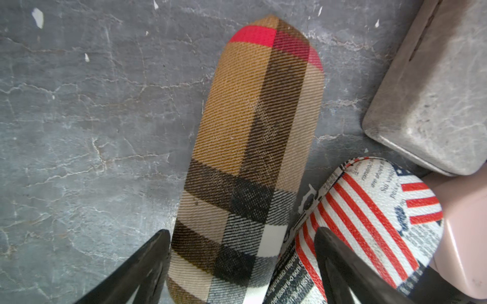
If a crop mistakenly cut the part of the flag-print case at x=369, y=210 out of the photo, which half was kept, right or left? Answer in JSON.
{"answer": "left"}
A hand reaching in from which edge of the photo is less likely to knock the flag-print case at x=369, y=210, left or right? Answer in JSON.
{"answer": "left"}
